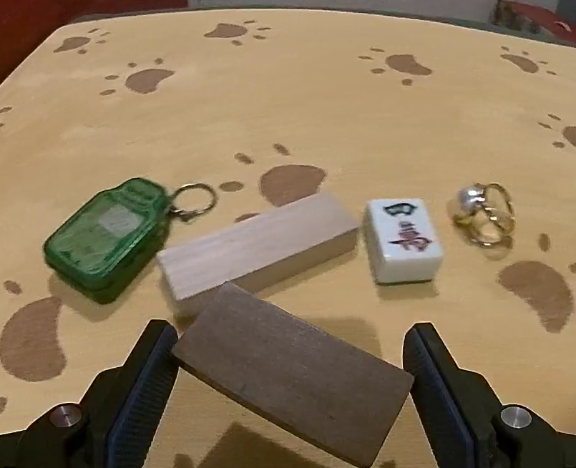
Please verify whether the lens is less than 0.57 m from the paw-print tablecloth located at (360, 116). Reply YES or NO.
YES
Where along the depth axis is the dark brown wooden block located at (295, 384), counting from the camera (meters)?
approx. 0.107 m
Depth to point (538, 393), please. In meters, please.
approx. 0.159 m
